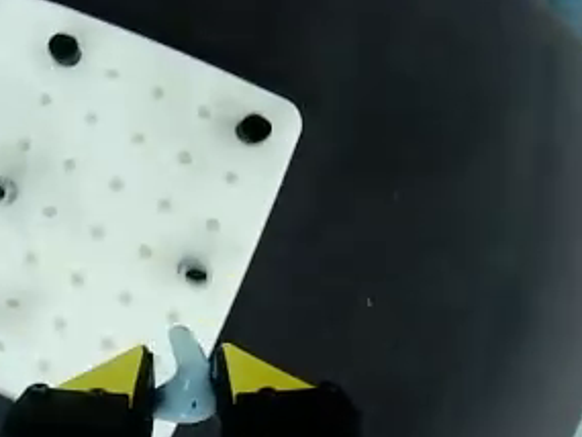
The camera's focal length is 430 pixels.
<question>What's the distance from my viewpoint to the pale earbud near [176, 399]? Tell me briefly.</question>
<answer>The camera sees the pale earbud near [176, 399] at a depth of 0.101 m.</answer>
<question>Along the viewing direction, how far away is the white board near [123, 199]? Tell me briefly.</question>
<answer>The white board near [123, 199] has a depth from the camera of 0.153 m.</answer>
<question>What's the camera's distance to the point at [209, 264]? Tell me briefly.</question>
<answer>The point at [209, 264] sits 0.166 m from the camera.</answer>
